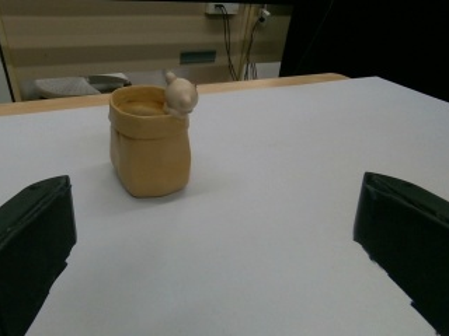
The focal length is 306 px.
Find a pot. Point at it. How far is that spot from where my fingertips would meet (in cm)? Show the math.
Where the fingertips would meet: pixel (208, 188), depth ~ 11.4 cm
Pot: pixel (152, 140), depth ~ 24.8 cm
Forward = object depth - fingertip depth = 24.8 - 11.4 = 13.4 cm
Right of the fingertips ~ -3.4 cm
Down from the fingertips ~ -3.0 cm
Total distance = sqrt(forward**2 + right**2 + down**2) = sqrt(13.4**2 + (-3.4)**2 + (-3.0)**2) = 14.1 cm
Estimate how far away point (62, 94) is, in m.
1.715
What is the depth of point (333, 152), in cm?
37.1
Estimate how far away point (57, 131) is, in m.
0.371
